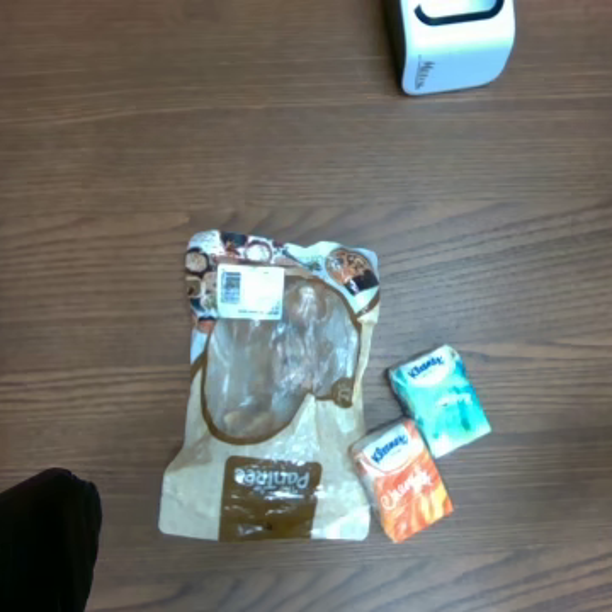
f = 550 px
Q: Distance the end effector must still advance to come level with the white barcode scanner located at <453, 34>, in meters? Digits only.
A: 0.398
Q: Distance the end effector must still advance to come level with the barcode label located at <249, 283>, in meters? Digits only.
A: 0.305
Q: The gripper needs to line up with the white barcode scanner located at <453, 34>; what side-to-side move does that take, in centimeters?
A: right: 7.3
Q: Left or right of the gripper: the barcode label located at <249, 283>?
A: left
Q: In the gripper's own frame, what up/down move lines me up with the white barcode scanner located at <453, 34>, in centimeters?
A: up: 7.5
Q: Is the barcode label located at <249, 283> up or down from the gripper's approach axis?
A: down
